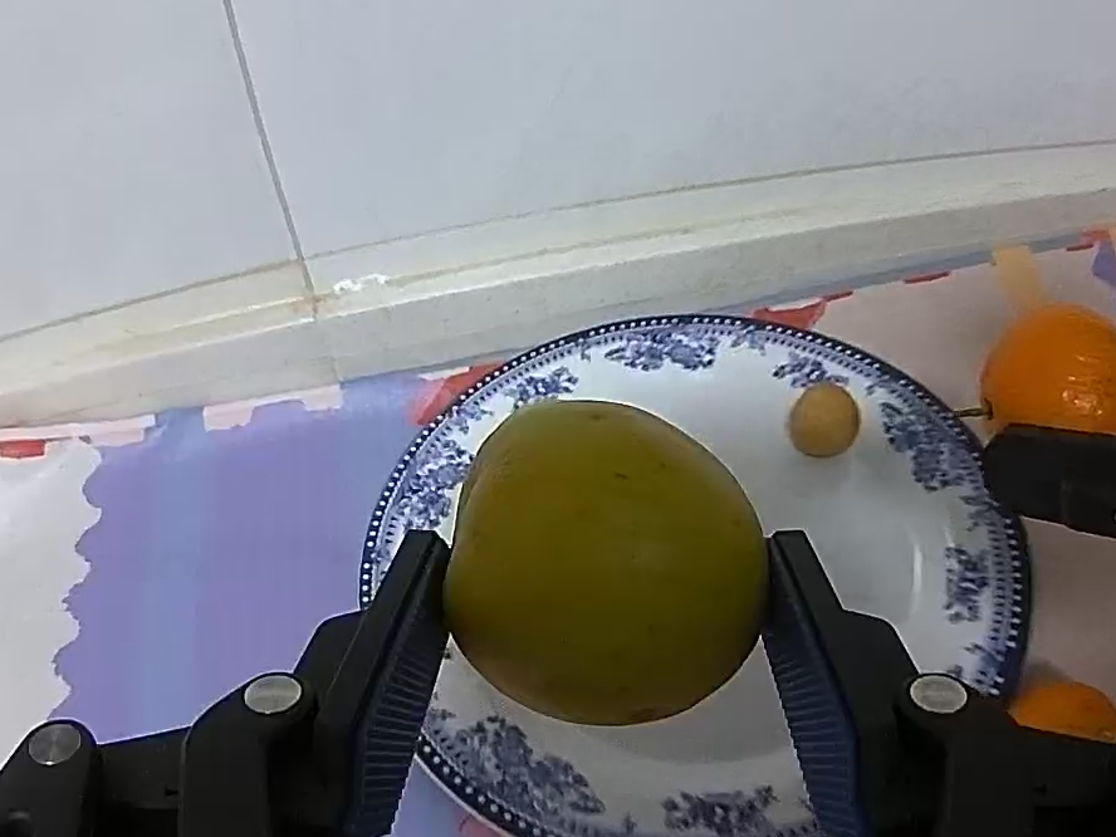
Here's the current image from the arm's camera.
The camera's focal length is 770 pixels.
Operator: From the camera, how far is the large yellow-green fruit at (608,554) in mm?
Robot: 88
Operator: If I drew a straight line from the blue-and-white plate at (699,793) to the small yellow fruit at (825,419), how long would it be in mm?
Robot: 137
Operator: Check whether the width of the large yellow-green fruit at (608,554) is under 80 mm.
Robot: Yep.
